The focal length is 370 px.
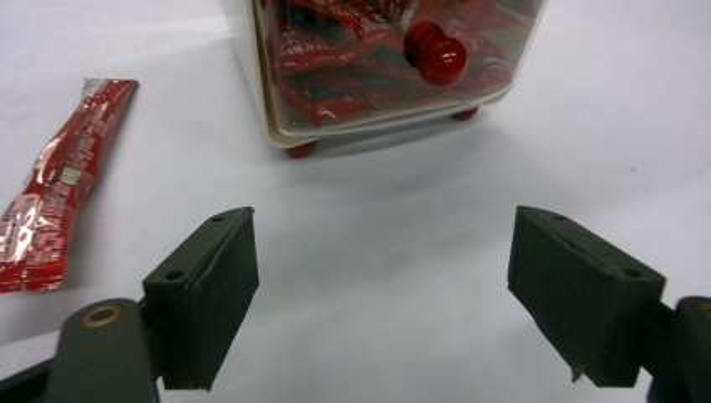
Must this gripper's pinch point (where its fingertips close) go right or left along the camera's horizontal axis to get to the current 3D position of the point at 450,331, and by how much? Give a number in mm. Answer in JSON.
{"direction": "right", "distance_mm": 22}

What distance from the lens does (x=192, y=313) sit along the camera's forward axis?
6.4cm

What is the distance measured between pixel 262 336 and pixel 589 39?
0.32 metres

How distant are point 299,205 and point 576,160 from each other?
14.0 centimetres

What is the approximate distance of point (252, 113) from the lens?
7.87 inches

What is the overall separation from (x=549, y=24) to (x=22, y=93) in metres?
0.37

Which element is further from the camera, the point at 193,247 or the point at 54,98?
the point at 54,98

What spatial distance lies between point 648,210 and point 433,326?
11.8cm

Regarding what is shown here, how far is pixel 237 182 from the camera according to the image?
164 millimetres

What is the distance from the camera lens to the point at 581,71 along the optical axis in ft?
0.81

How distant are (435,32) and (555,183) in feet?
0.30

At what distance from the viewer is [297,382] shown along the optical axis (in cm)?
11.0

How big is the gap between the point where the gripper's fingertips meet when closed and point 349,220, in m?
0.04

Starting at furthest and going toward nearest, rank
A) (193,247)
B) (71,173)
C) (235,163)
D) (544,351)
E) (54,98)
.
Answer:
1. (54,98)
2. (235,163)
3. (71,173)
4. (544,351)
5. (193,247)

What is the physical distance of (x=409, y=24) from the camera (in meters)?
0.14

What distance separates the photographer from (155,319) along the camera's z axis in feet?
0.21

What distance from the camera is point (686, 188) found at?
0.564 feet

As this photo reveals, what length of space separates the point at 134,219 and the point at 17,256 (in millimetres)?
40

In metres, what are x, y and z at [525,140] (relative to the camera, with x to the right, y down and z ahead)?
(0.090, -0.033, 0.192)

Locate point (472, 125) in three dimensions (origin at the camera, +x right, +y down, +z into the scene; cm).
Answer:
(6.4, -4.2, 20.0)

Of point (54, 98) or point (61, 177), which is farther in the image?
point (54, 98)

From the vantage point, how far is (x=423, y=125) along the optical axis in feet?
0.65

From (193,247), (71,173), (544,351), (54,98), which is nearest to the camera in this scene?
(193,247)

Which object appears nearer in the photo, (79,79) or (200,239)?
(200,239)

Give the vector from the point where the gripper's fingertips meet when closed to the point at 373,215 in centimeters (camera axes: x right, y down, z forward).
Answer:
(-0.2, -0.2, 4.1)

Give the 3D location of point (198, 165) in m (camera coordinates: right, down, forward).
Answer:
(-0.074, -0.017, 0.171)

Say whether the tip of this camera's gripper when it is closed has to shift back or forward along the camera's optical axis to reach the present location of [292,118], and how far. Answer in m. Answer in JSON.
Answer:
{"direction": "forward", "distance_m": 0.032}
